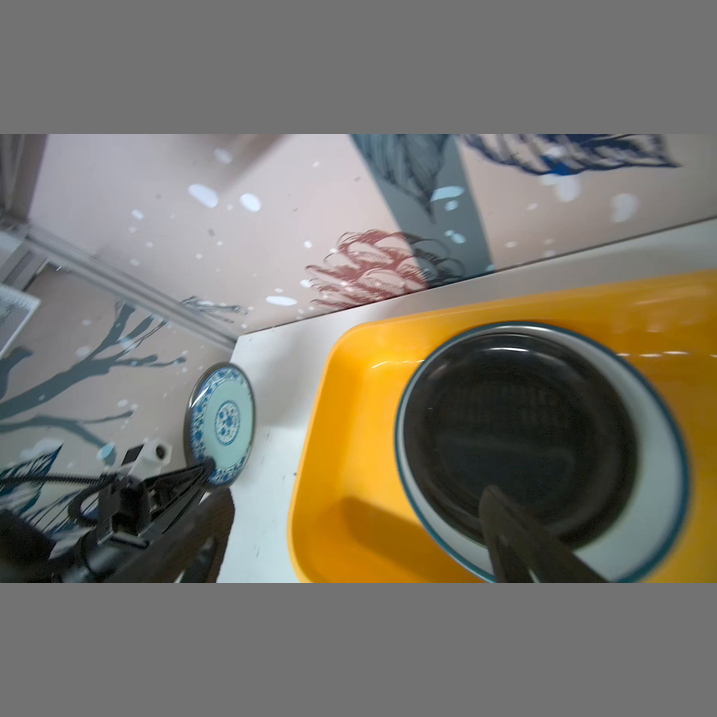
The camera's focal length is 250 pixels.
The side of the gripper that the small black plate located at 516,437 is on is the right.
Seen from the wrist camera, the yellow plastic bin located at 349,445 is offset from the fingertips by 8 mm left.
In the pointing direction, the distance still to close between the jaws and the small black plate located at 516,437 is 87 mm.
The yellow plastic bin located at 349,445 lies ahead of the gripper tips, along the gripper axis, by 176 mm.
